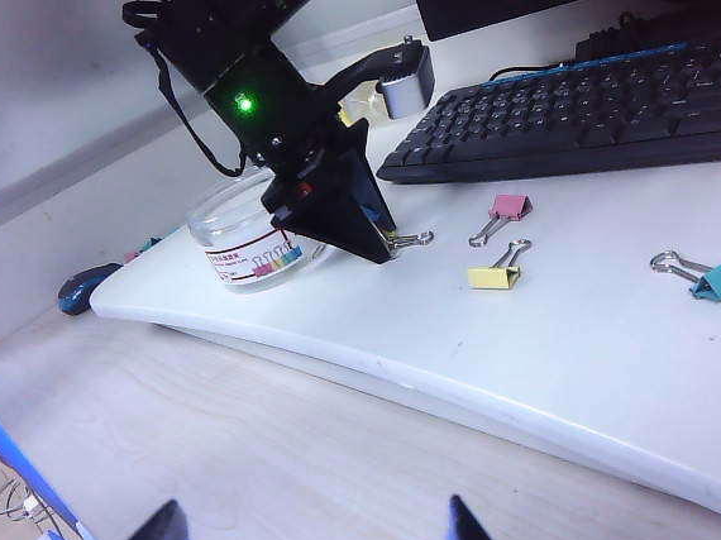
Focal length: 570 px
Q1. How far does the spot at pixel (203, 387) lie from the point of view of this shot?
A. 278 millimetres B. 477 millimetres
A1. B.

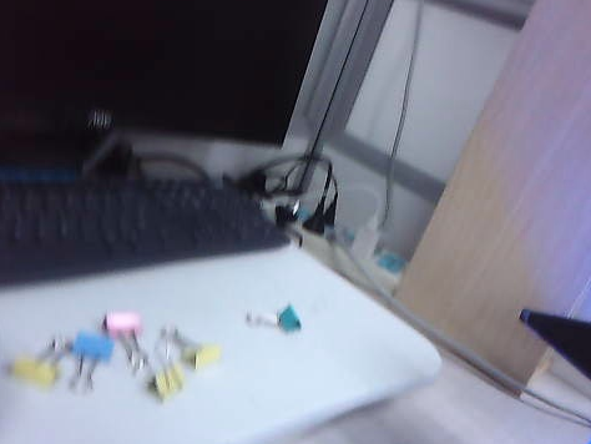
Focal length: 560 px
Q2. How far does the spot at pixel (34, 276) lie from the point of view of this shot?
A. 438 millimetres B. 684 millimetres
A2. A.

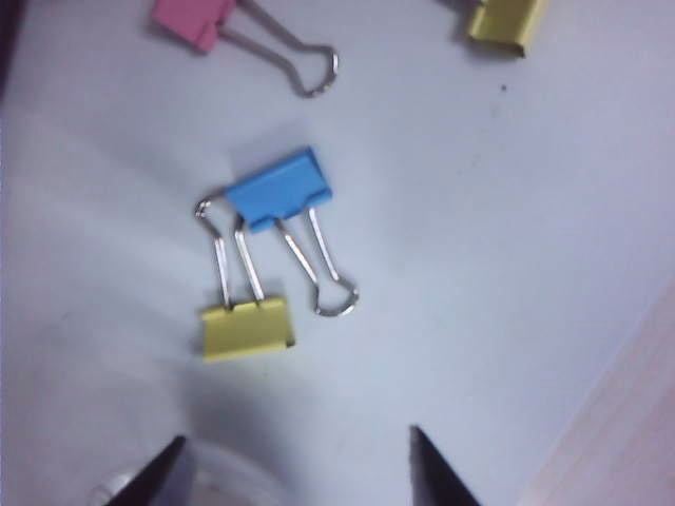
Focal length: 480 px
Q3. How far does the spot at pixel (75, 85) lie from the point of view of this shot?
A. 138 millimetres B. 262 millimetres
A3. A.

